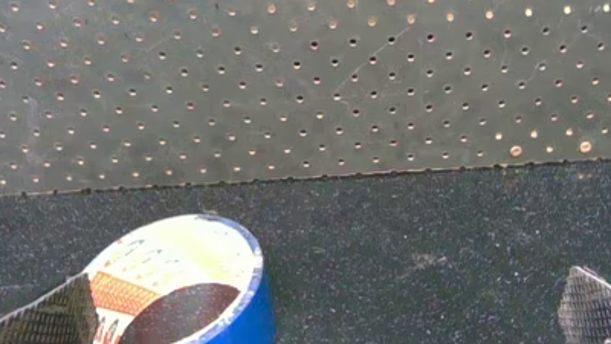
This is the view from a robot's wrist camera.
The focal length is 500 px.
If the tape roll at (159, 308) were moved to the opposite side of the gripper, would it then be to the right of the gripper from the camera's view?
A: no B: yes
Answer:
B
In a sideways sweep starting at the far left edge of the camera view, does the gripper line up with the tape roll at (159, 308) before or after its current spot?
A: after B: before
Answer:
B
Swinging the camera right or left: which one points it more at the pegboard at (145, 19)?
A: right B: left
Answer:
B
